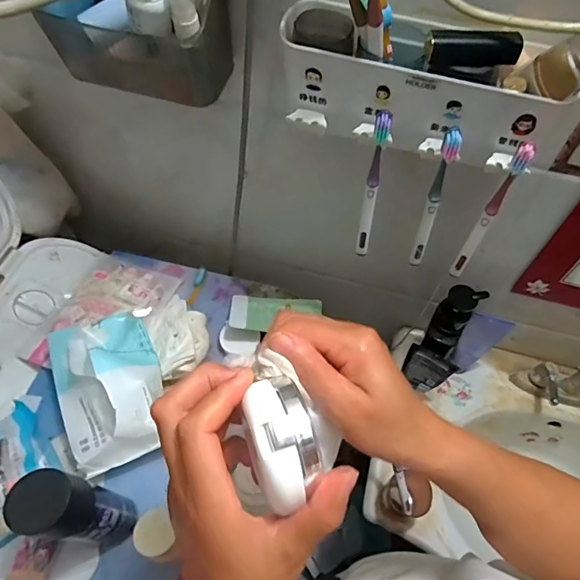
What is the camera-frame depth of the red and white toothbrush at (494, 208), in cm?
44.1
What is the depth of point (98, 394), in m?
0.489
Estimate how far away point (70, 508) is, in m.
0.400
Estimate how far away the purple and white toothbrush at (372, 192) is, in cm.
45.3
